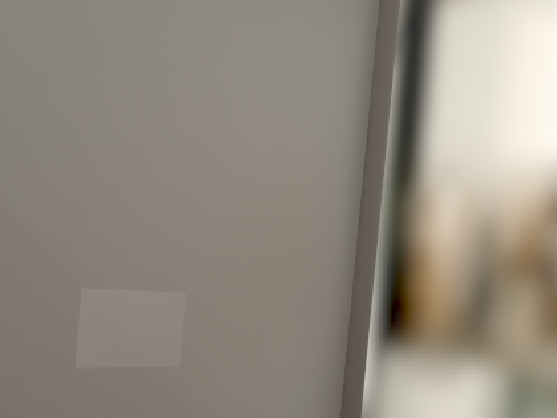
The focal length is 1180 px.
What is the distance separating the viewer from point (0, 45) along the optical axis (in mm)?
4178

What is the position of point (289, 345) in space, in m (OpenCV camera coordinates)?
(0.05, 0.58, 5.01)

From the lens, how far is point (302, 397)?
5.06 m

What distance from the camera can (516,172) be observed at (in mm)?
4523

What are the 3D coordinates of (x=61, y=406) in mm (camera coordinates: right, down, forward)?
(-801, 731, 4347)

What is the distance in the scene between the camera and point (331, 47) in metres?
5.11

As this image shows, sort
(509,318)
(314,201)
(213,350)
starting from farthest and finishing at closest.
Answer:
(314,201) > (213,350) > (509,318)

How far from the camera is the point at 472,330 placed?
4612 mm

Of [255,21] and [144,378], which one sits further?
[255,21]

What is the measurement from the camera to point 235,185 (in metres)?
4.82

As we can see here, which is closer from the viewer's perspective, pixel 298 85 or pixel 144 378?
pixel 144 378

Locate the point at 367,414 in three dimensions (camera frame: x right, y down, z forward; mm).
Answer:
(383, 883, 5030)

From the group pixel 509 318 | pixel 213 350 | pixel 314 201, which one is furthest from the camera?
pixel 314 201

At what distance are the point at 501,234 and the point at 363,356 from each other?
0.93 meters

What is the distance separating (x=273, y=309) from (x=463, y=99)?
3.84 feet

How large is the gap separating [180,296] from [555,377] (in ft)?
4.84

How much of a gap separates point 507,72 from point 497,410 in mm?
1310

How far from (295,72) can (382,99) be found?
44cm

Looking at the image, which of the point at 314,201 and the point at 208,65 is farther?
the point at 314,201

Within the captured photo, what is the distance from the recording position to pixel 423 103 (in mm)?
4963

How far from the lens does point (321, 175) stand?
16.7 feet

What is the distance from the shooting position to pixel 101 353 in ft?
14.6

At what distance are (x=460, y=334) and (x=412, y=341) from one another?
0.88ft
